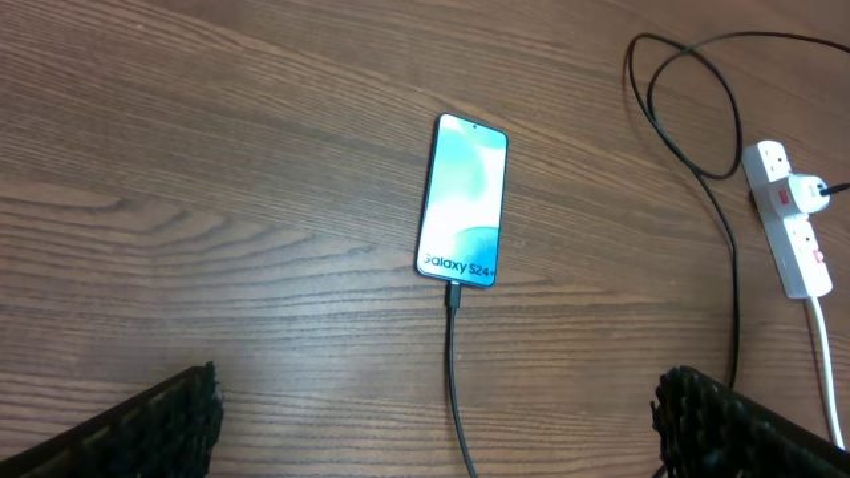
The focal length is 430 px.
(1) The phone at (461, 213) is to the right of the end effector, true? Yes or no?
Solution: Yes
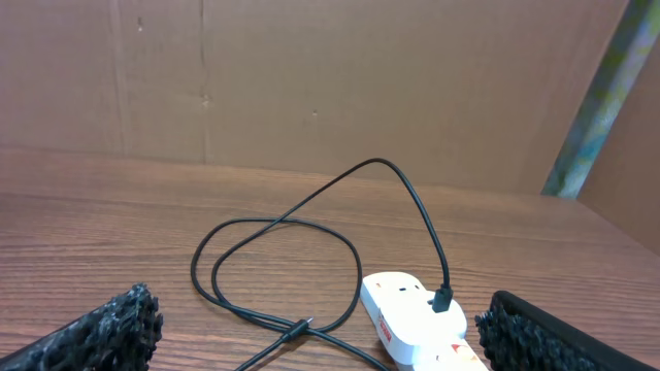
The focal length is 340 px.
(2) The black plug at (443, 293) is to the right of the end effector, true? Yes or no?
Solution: Yes
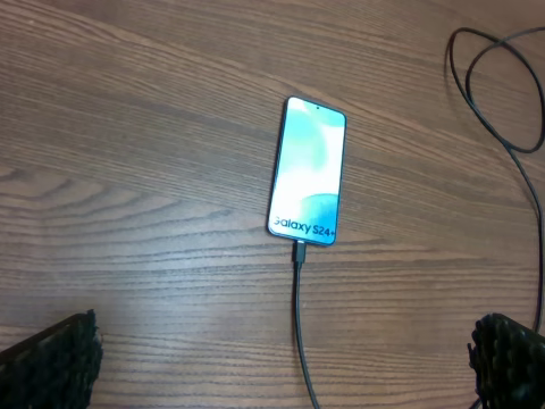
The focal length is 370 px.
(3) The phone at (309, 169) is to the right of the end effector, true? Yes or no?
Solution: Yes
